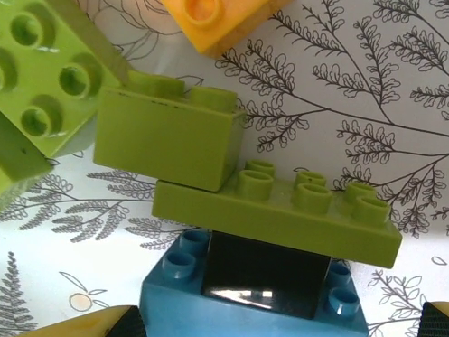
- remaining TCP advance to the green block at [284, 214]: 0.6 cm.
- alignment offset from the tool axis to the green block at [284, 214]: 0.0 cm right, 2.9 cm up.
